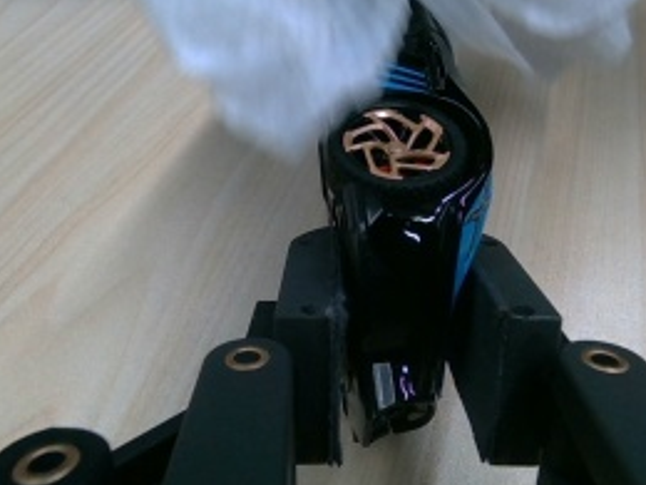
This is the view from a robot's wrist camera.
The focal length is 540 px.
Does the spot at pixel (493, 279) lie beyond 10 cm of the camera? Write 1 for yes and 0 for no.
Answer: 0
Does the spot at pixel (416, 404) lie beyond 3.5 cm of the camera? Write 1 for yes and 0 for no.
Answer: 1
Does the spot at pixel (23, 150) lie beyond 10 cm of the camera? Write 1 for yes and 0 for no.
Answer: 1
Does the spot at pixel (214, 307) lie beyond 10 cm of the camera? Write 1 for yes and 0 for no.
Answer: 1
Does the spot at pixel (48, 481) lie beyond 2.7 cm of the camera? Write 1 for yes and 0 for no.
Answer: 1
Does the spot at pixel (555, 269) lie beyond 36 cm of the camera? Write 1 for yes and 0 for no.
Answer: 0
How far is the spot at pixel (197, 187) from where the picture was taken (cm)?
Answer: 16.8
